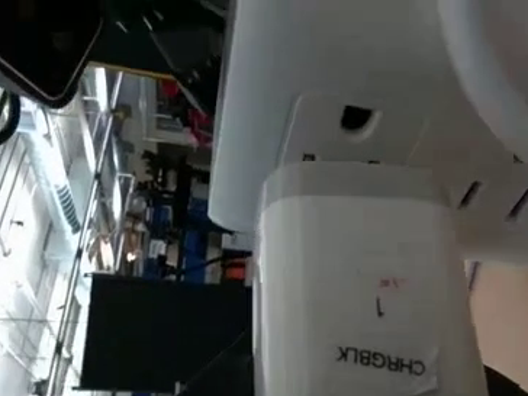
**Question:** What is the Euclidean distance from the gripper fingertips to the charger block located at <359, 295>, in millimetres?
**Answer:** I estimate 41 millimetres.

